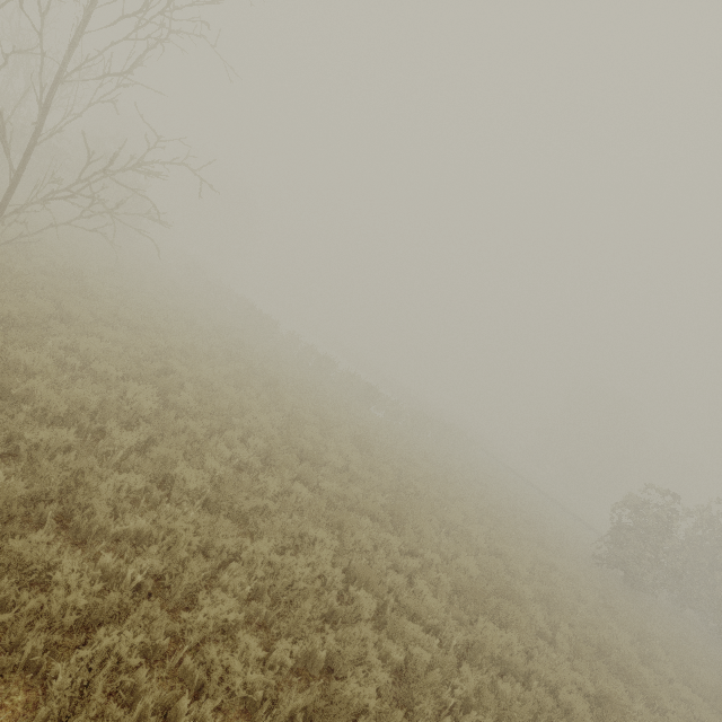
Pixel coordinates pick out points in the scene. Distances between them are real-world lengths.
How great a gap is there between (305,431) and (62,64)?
11.9 metres

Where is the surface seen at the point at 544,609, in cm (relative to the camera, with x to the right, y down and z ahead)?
(549, 745, 1080)

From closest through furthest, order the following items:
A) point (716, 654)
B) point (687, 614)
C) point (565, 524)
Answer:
point (716, 654) < point (687, 614) < point (565, 524)

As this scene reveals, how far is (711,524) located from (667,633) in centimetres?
948

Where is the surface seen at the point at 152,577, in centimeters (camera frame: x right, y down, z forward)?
(-274, 284, 475)

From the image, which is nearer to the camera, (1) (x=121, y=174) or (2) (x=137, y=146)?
(1) (x=121, y=174)

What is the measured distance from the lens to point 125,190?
25125 millimetres

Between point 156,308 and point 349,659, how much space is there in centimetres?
1579

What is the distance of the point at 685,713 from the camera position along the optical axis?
9.53 metres

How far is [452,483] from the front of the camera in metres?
16.7

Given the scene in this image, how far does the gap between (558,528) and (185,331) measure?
25.5 metres

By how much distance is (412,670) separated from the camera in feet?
17.6

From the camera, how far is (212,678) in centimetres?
363

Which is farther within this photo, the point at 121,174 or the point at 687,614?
the point at 121,174

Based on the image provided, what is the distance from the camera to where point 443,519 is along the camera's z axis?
12.4 meters

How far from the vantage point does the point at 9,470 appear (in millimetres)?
4754

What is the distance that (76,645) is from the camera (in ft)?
11.8

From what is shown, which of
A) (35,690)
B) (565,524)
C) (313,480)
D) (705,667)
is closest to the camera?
(35,690)

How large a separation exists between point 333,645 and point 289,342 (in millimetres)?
23947

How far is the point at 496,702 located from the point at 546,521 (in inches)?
863

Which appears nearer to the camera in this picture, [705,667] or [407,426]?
[705,667]

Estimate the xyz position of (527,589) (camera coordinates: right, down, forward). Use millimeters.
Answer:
(4818, 6615, 10453)

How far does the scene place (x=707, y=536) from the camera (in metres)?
20.9
